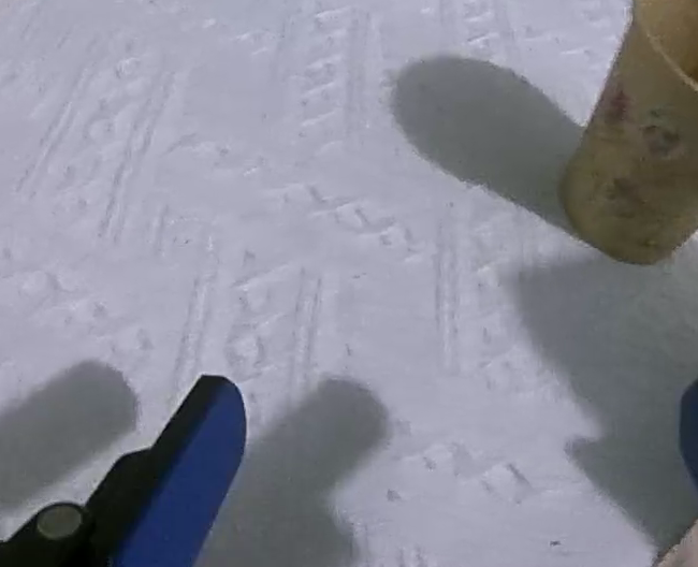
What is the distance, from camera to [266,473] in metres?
0.17

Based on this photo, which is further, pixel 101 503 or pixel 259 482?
pixel 259 482

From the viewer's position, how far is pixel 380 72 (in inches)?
10.34

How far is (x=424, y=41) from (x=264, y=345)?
166 millimetres

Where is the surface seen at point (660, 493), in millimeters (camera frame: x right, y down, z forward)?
(94, 68, 182)

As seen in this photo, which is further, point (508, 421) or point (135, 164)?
point (135, 164)

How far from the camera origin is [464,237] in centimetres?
22.4

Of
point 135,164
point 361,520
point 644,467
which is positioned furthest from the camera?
point 135,164

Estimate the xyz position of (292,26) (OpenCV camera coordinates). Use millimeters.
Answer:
(-27, -110, 270)

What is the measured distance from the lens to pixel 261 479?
0.17 m

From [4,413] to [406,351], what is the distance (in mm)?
118

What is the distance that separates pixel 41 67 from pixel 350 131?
0.13 m

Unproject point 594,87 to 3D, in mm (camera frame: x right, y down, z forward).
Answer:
(115, -92, 286)

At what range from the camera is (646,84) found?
0.567 feet

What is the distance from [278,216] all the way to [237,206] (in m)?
0.01

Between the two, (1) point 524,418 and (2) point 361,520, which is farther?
(1) point 524,418

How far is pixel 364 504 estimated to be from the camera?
168 mm

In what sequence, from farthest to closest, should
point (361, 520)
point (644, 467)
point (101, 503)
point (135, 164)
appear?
point (135, 164), point (644, 467), point (361, 520), point (101, 503)

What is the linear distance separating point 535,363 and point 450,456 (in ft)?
0.14

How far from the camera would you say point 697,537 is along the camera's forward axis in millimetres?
343

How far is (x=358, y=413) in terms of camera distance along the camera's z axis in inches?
7.18

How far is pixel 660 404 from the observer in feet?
0.65

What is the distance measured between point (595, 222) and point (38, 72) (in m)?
0.22
